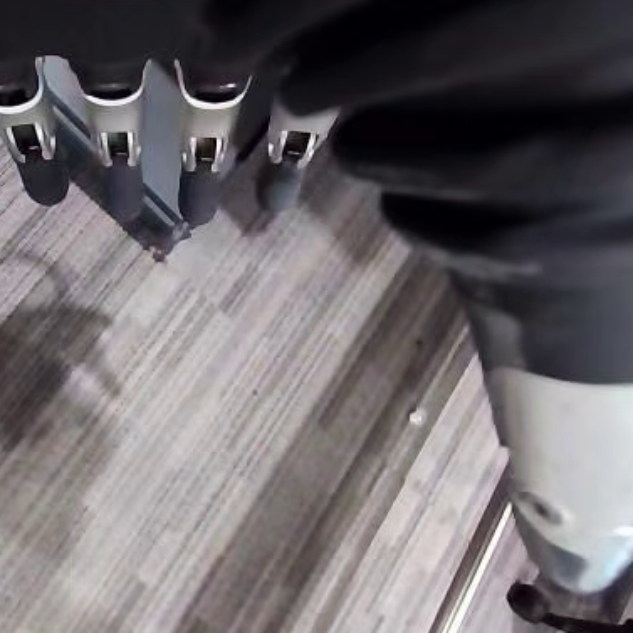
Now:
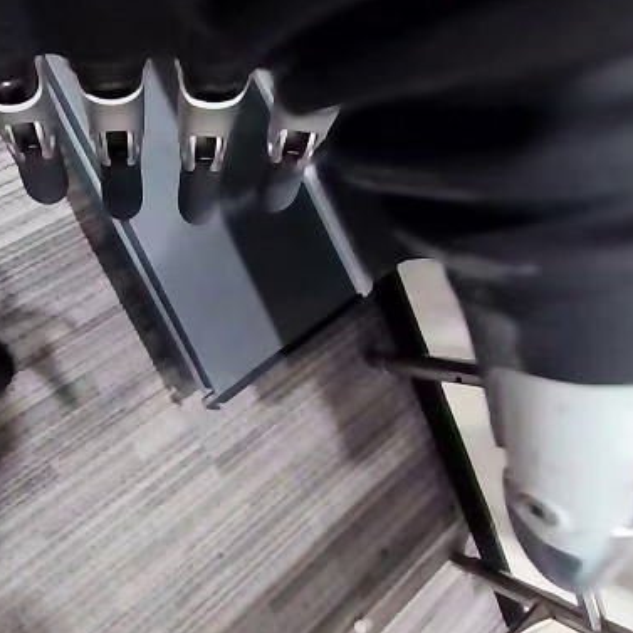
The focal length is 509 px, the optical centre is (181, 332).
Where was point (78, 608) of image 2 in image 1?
[134, 477]
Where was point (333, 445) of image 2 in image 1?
[335, 255]
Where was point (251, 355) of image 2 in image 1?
hidden
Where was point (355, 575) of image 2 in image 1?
[396, 372]
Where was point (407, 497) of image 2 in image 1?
[427, 284]
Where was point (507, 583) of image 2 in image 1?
hidden
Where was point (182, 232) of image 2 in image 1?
hidden
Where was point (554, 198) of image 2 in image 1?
on the gripper
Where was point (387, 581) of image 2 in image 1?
[429, 370]
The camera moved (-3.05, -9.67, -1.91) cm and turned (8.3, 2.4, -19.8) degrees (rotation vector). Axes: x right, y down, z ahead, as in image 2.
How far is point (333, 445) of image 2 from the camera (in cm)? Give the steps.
Same point in image 1: (335, 255)
Lens distortion: small
With the camera's turn undone = (335, 255) rotated by (-8.3, -2.4, 19.8) degrees = (316, 380)
Shift in y = 380 − 445 = -65 px
Pixels from centre = 380 − 332 = 48 px
Depth = (focal length × move down − pixels from centre × move ahead) ÷ shift = (509 × (-9.67) − 48 × (-1.91)) ÷ (-65) = (-4922.03 − (-91.68)) ÷ (-65) = -4830.35 ÷ (-65) = 74.3 cm
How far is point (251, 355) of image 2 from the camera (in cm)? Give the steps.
Same point in image 1: hidden, so can't triangulate
Depth ≈ 53.4 cm
